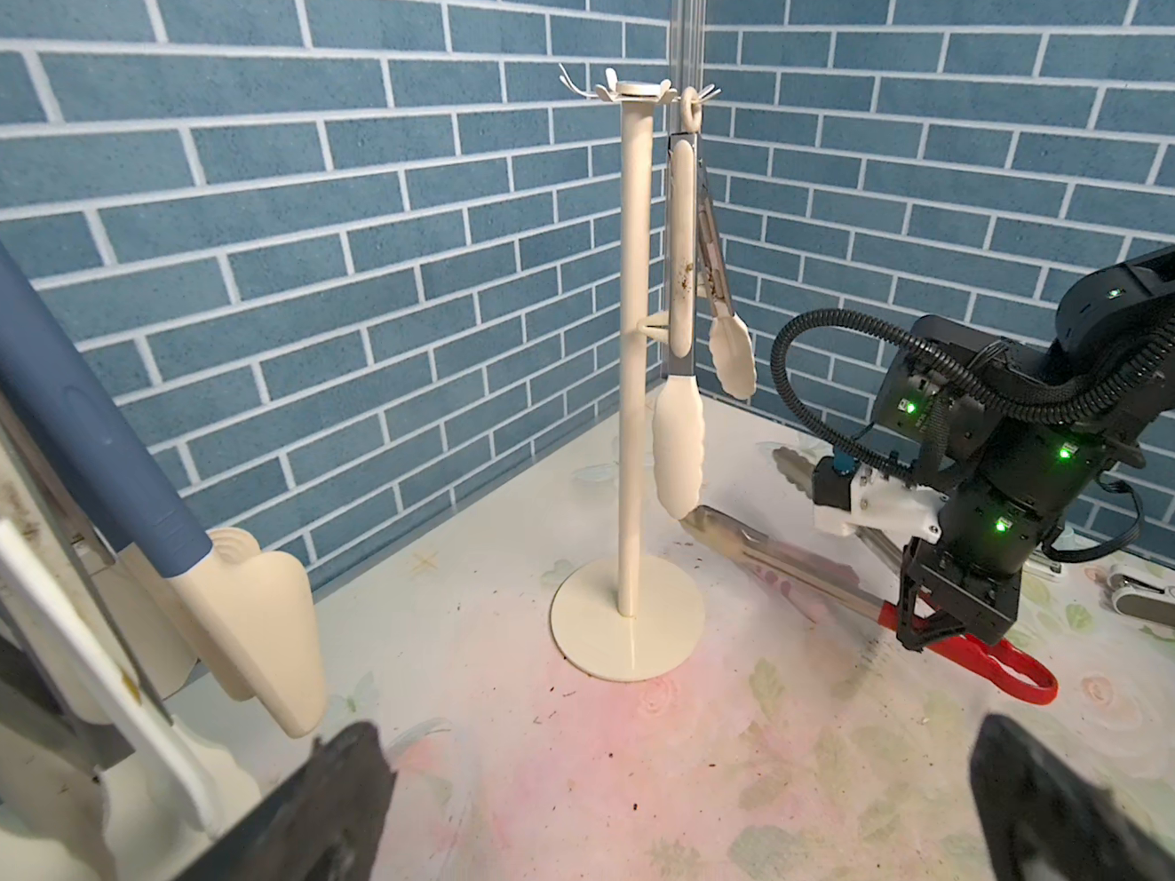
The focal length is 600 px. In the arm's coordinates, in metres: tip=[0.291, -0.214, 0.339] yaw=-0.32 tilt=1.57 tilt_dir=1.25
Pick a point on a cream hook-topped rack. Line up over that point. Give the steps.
Cream hook-topped rack: at (635, 369)
Where the gripper would land: below the picture
Error right in the picture ~ -0.025 m
Error up in the picture ~ 0.307 m
Picture right, in the arm's axes = (cos(yaw), sin(yaw)) = (cos(-0.32), sin(-0.32)) = (0.949, -0.315)
Picture up, in the arm's axes = (-sin(yaw), cos(yaw)) = (0.315, 0.949)
Move = error right * picture right + error up * picture up = -0.025 * (0.949, -0.315) + 0.307 * (0.315, 0.949) = (0.073, 0.299) m
New position = tip + move = (0.291, -0.214) + (0.073, 0.299) = (0.364, 0.085) m
Length of the move = sqrt(0.073**2 + 0.299**2) = 0.308 m
Already lined up (within 0.02 m)? 0.308 >= 0.02, so no
